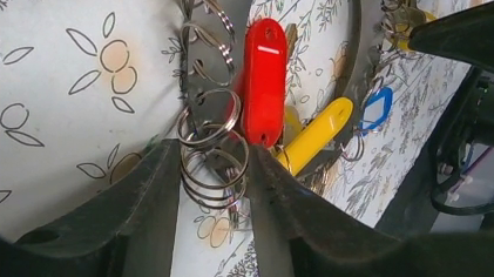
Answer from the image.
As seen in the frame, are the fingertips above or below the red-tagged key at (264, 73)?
below
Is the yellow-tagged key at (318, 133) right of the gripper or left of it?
right
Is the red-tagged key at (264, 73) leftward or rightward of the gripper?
right
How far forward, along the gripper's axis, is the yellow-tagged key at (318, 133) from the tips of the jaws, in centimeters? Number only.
2.6
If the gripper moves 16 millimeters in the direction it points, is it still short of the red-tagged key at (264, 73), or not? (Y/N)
Y
